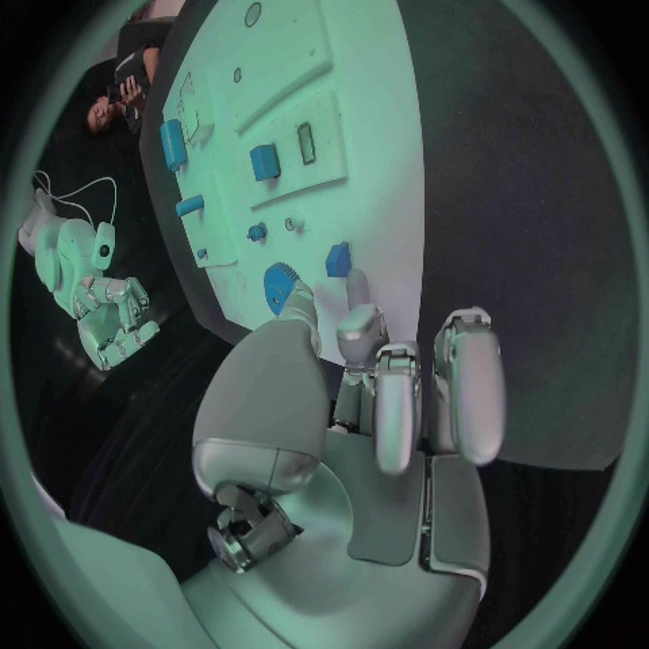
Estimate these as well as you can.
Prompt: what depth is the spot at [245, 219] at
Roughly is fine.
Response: 19 centimetres

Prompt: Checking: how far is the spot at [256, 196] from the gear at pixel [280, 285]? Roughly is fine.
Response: 8 centimetres

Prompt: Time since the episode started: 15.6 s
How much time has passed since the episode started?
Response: 15.6 seconds have passed since the episode started.

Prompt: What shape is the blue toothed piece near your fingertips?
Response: It is round, like a disc with teeth along its edge.

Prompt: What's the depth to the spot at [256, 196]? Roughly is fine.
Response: 16 centimetres

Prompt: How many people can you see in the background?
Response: One person

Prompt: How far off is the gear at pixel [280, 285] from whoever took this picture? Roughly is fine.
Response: 19 centimetres

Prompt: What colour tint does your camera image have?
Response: A greenish tint

